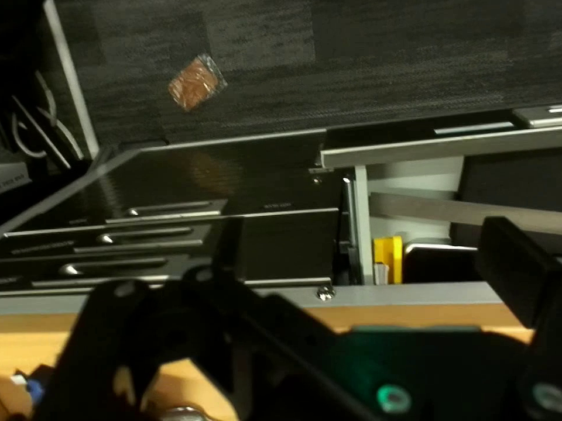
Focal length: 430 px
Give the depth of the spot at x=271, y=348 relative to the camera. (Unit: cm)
8 centimetres.
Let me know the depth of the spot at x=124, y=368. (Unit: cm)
8 centimetres.
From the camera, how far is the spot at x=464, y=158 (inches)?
17 inches.
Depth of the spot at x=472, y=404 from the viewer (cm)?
8 centimetres.
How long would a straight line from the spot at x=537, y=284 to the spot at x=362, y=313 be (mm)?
340 millimetres.
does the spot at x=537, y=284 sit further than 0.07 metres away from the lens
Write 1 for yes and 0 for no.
1
